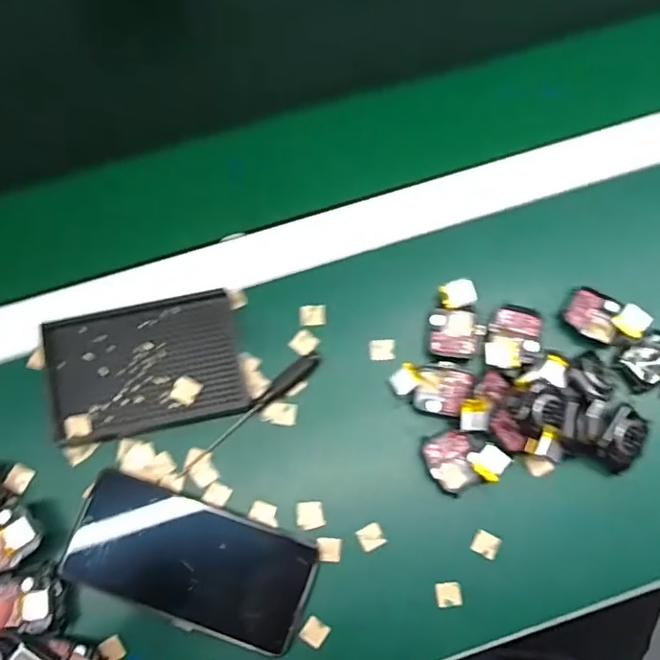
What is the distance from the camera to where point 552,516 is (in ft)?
1.295

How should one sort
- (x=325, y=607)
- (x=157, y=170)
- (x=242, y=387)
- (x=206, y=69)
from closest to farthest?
(x=325, y=607)
(x=242, y=387)
(x=157, y=170)
(x=206, y=69)

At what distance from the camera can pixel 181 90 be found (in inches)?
38.17

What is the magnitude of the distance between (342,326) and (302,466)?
0.358ft

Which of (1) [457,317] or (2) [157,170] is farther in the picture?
(2) [157,170]

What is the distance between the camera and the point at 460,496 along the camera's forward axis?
15.47 inches

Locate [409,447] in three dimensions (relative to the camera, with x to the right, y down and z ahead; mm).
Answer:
(57, 86, 403)

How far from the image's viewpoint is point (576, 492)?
400mm

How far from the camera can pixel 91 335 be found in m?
0.419

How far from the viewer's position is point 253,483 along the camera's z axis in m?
0.401

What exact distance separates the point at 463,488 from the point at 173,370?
0.223 m

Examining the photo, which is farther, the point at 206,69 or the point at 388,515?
the point at 206,69

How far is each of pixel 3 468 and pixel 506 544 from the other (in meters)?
0.365

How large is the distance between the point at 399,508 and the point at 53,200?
38.2 centimetres

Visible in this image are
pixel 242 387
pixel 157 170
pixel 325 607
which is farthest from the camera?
pixel 157 170

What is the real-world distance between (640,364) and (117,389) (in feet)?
1.260

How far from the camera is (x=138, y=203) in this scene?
1.728ft

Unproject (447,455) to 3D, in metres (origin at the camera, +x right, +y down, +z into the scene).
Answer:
(0.084, 0.090, 0.398)

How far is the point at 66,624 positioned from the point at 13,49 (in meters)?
0.598

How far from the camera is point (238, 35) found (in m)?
0.972

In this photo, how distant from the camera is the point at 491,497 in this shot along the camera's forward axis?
394mm

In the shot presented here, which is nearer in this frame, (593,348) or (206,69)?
(593,348)

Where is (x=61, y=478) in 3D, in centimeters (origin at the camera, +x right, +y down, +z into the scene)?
(-19.4, 10.8, 40.6)
